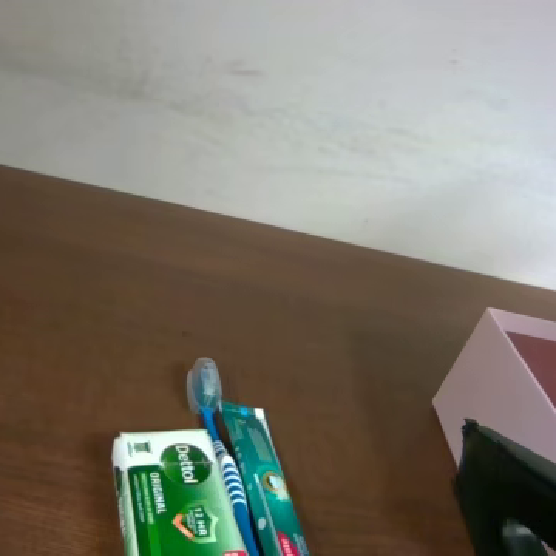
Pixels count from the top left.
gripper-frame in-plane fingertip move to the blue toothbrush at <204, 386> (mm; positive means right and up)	(-10, -137)
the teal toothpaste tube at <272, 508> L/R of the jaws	right
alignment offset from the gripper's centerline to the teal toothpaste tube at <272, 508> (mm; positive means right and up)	(28, -152)
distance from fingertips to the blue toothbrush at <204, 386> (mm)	238
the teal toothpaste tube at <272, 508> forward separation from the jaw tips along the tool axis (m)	0.113
